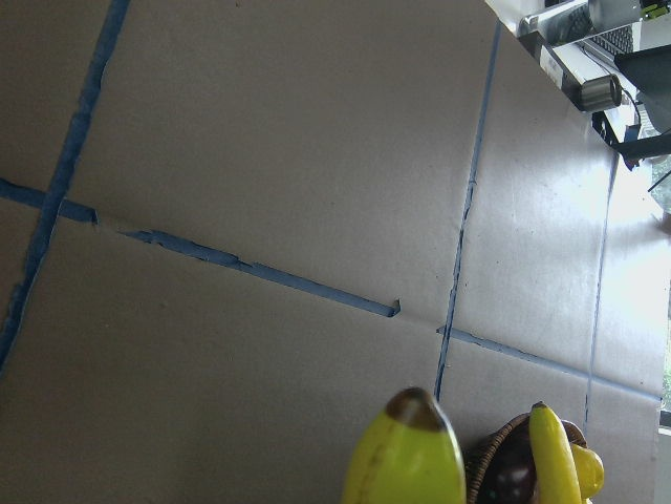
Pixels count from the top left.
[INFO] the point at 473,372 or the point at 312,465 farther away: point at 473,372
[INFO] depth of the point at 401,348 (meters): 0.48
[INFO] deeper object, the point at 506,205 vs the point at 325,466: point at 506,205
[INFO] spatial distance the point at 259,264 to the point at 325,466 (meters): 0.18
